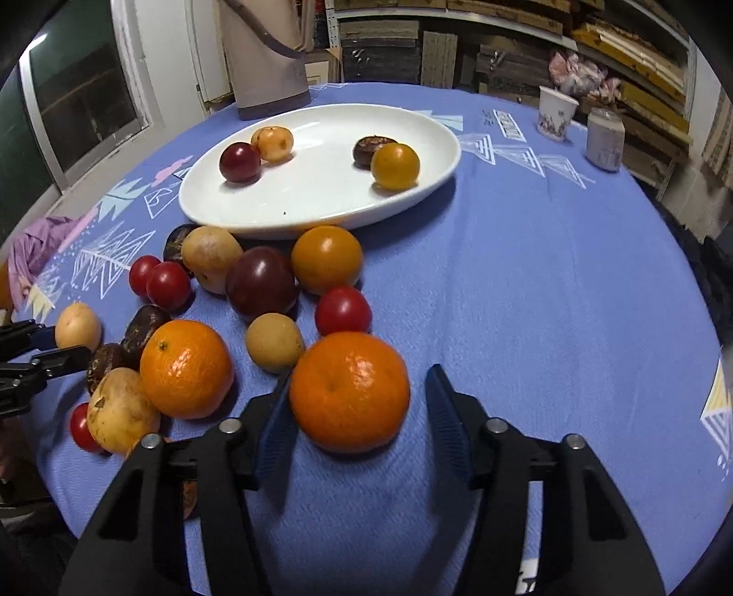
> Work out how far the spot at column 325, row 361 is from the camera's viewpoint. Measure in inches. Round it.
It's 4 inches away.
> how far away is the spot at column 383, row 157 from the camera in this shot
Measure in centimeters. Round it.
About 18 centimeters from the camera.
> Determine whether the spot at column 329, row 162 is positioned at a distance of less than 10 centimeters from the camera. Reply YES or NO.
NO
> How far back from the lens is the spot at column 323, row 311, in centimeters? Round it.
Roughly 13 centimeters.
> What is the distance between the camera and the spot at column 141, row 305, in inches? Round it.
The spot at column 141, row 305 sits about 6 inches away.
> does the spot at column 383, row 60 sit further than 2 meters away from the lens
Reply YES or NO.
NO
